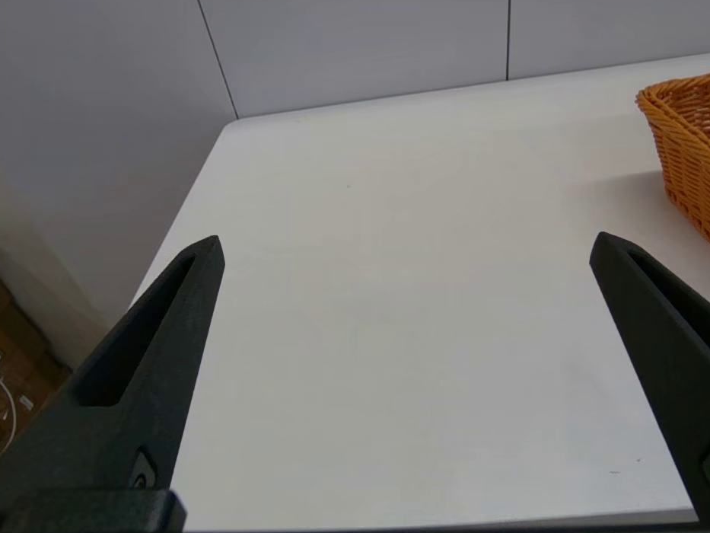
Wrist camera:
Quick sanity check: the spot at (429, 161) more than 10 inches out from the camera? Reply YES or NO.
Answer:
YES
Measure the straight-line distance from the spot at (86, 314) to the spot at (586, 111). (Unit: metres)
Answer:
Somewhere around 0.902 metres.
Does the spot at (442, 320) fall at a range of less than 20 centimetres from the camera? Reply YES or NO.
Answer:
NO
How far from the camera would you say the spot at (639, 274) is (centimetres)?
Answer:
Close to 10.0 centimetres.
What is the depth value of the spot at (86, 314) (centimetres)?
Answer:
That's 93.5 centimetres.
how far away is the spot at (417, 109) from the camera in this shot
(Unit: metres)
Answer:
About 0.668 metres.
